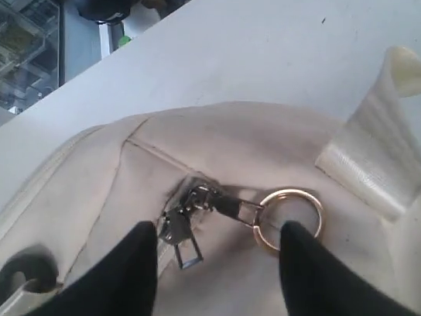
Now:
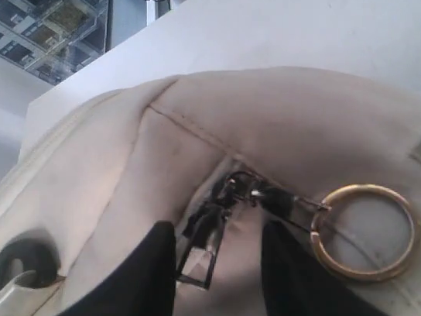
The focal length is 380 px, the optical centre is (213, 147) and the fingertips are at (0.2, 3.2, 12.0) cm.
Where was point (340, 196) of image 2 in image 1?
[272, 199]
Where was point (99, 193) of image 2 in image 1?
[89, 211]
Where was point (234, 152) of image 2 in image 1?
[194, 172]
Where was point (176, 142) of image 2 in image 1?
[150, 167]
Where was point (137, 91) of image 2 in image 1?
[114, 128]
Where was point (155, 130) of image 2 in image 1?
[133, 158]
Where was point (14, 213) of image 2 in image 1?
[13, 235]
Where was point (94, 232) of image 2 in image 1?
[86, 243]
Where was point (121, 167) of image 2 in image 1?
[107, 189]
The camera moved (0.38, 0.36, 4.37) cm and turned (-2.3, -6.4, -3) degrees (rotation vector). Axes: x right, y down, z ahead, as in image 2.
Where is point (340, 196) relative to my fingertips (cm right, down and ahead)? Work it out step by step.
Same point in image 1: (272, 199)
Lens distortion: small
With the camera's turn undone = (272, 199) rotated by (2.3, 6.4, 3) degrees = (314, 189)
Parallax in x = 314 − 340 = -26 px
Pixels from centre = 314 − 213 = 101 px
Depth = (focal length × move right − pixels from centre × move ahead) ÷ parallax = (380 × 0.38 − 101 × 4.37) ÷ (-26) = (144.4 − 441.37) ÷ (-26) = -296.97 ÷ (-26) = 11.4 cm
Right of the camera = (x − centre x) × depth ÷ focal length = (340 − 213) × 11.4 ÷ 380 = 3.8 cm
Down from the camera = (y − centre y) × depth ÷ focal length = (196 − 147) × 11.4 ÷ 380 = 1.5 cm
From the fingertips = (right, down, depth) − fingertips = (3.8, 1.5, 11.4) − (0.2, 3.2, 12.0) = (3.6, -1.7, -0.6) cm
Between the fingers? no
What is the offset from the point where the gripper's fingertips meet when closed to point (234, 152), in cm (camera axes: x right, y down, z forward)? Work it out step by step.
Same point in image 1: (194, 172)
Lens distortion: small
With the camera's turn undone = (194, 172) rotated by (2.3, 6.4, 3) degrees = (236, 157)
Parallax in y = 157 − 152 = 5 px, too small to triangulate
Depth ≈ 12.1 cm
Right of the camera = (x − centre x) × depth ÷ focal length = (234 − 213) × 12.1 ÷ 380 = 0.7 cm
Down from the camera = (y − centre y) × depth ÷ focal length = (152 − 147) × 12.1 ÷ 380 = 0.2 cm
From the fingertips = (right, down, depth) − fingertips = (0.7, 0.2, 12.1) − (0.2, 3.2, 12.0) = (0.5, -3.0, 0.1) cm
Between the fingers? no
